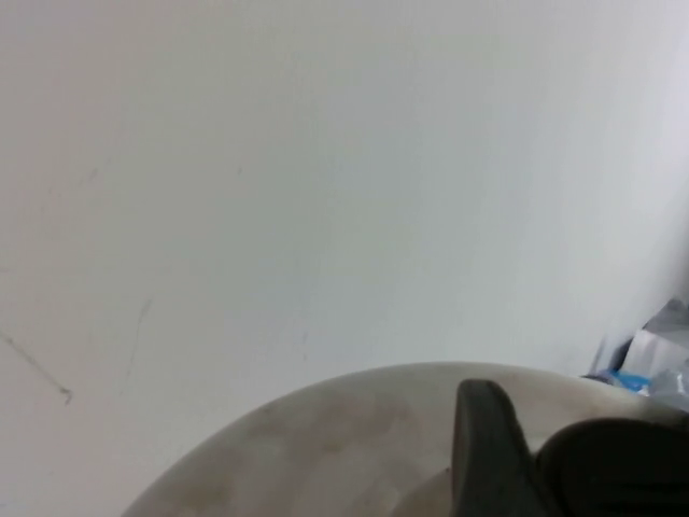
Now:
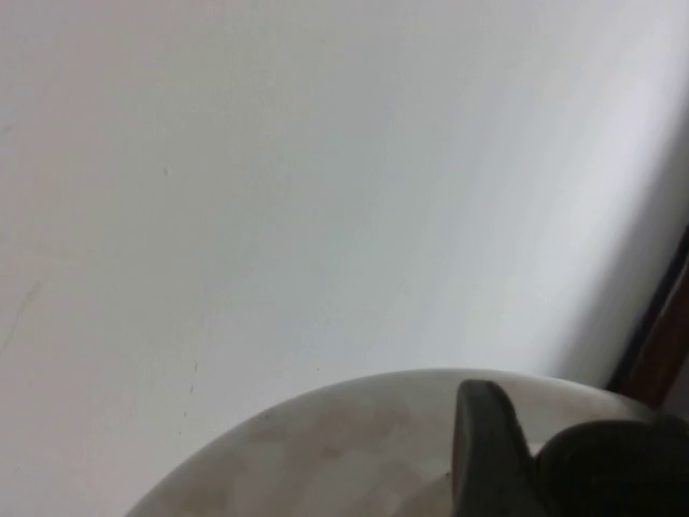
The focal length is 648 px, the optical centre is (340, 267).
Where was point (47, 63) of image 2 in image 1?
[111, 103]
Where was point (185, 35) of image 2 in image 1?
[227, 39]
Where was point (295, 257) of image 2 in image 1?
[379, 217]
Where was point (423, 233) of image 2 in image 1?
[508, 161]
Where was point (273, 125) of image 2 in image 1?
[330, 98]
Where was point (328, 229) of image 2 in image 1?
[407, 182]
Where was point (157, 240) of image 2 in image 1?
[246, 232]
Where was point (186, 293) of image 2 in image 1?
[283, 273]
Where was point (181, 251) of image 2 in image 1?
[269, 237]
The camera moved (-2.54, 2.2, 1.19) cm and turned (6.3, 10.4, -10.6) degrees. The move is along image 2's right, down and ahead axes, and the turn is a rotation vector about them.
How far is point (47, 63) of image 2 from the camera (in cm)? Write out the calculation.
Match in image 1: (111, 103)
Lens distortion: small
With the camera's turn undone = (111, 103) rotated by (-6.3, -10.4, 10.6) degrees = (8, 115)
Parallax in y = 115 - 63 = 52 px
Pixels from centre = 115 - 267 = -152 px
Depth = (focal length * move down - pixels from centre * move ahead) / parallax = (648 * 2.2 - (-152) * 1.19) / 52 = (1425.6 - (-180.88)) / 52 = 1606.48 / 52 = 30.9 cm
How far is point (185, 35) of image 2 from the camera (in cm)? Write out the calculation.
Match in image 1: (227, 39)
Lens distortion: small
With the camera's turn undone = (227, 39) rotated by (-6.3, -10.4, 10.6) degrees = (146, 81)
Parallax in y = 81 - 35 = 46 px
Pixels from centre = 81 - 267 = -186 px
Depth = (focal length * move down - pixels from centre * move ahead) / parallax = (648 * 2.2 - (-186) * 1.19) / 46 = (1425.6 - (-221.34)) / 46 = 1646.94 / 46 = 35.8 cm
